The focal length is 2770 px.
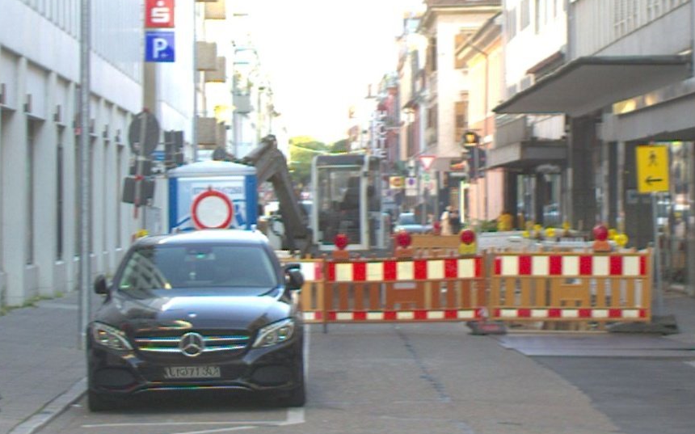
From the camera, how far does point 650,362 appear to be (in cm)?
2999

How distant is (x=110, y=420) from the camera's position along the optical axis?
2175 cm

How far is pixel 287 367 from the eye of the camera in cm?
2221

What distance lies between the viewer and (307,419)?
21.2 metres

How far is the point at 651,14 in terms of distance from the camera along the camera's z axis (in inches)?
2415

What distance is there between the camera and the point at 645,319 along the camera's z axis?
36.7 meters

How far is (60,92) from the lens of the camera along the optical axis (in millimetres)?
46233

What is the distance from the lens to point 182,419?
21.5 metres

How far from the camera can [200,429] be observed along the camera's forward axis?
20531mm
